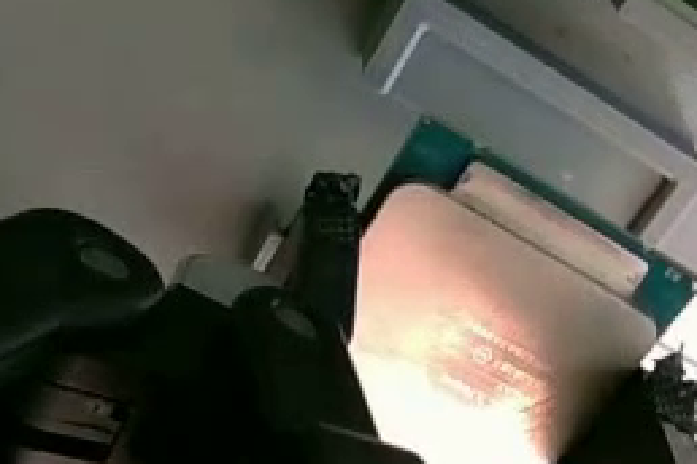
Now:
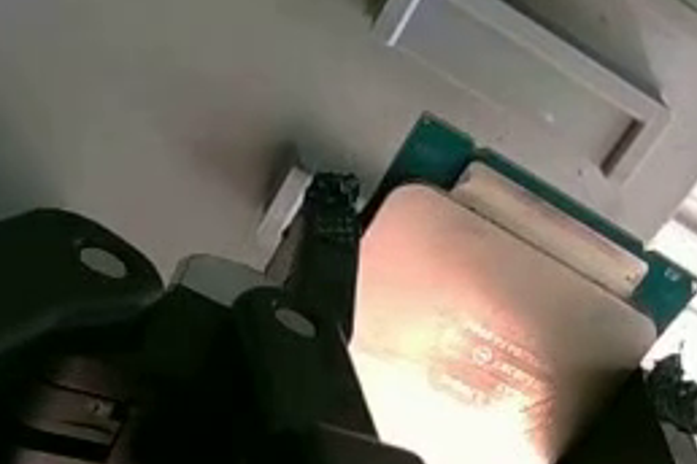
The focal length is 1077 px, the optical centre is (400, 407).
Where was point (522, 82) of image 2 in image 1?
[536, 135]
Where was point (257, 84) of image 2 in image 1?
[232, 135]
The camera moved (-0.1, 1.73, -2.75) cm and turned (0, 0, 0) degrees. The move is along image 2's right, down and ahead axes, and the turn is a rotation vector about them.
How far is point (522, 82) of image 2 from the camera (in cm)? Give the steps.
In image 1: (536, 135)
Lens distortion: small
Without the rotation = (536, 135) rotated by (0, 0, 0) degrees = (536, 135)
Disparity in y = 135 - 82 = 53 px
Pixels from centre = 135 - 407 = -272 px
Depth = (focal length * move down - pixels from centre * move ahead) / disparity = (1077 * 1.73 - (-272) * (-2.75)) / 53 = (1863.21 - 748) / 53 = 1115.21 / 53 = 21.0 cm
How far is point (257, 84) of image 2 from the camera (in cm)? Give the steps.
In image 1: (232, 135)
Lens distortion: small
Without the rotation = (232, 135) rotated by (0, 0, 0) degrees = (232, 135)
Disparity in y = 135 - 84 = 51 px
Pixels from centre = 135 - 407 = -272 px
Depth = (focal length * move down - pixels from centre * move ahead) / disparity = (1077 * 1.73 - (-272) * (-2.75)) / 51 = (1863.21 - 748) / 51 = 1115.21 / 51 = 21.9 cm
